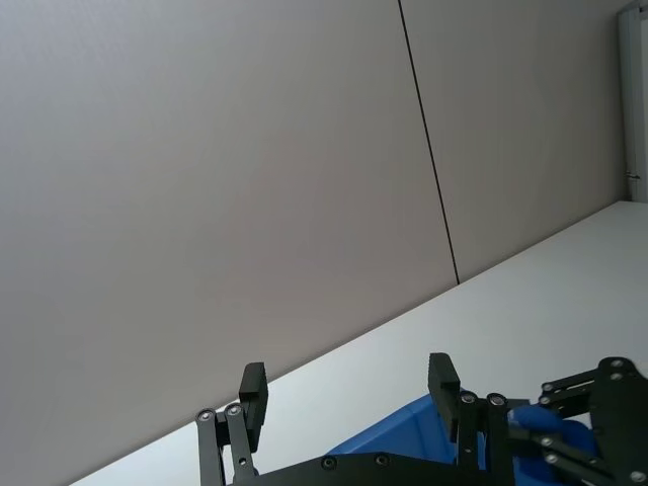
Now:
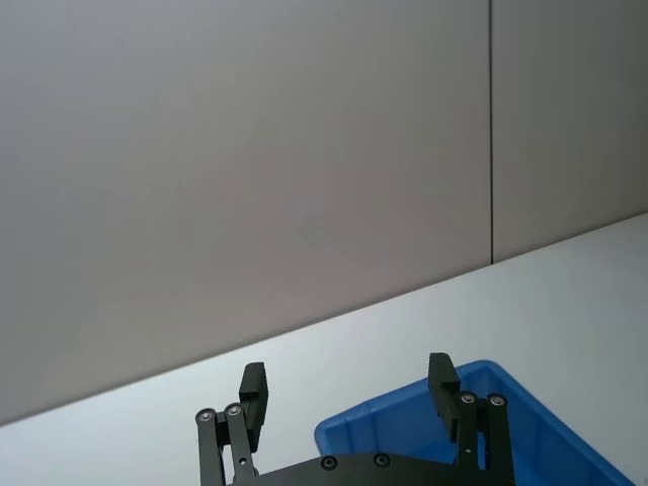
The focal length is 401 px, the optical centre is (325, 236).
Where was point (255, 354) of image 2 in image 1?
hidden
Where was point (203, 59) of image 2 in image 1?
[142, 134]
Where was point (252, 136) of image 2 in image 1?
[201, 198]
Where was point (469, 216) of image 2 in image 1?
[428, 241]
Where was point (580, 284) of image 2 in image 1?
[543, 291]
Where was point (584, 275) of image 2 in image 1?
[546, 282]
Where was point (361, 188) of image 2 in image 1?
[317, 231]
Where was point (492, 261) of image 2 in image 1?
[458, 281]
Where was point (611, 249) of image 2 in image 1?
[568, 252]
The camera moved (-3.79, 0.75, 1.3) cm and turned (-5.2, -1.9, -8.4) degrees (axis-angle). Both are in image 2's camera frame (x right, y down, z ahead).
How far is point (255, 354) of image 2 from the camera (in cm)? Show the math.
Match in image 1: hidden, so can't triangulate
Estimated depth ≈ 52.6 cm
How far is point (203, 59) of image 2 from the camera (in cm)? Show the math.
Match in image 1: (142, 134)
Lens distortion: small
With the camera's turn undone = (142, 134) rotated by (5.2, 1.9, 8.4) degrees = (172, 71)
Parallax in x = 172 - 203 = -31 px
Pixels from centre = 172 - 325 = -153 px
Depth = (focal length × move right - pixels from centre × move ahead) / parallax = (401 × (-3.79) - (-153) × 1.3) / (-31) = (-1519.79 - (-198.9)) / (-31) = -1320.89 / (-31) = 42.6 cm
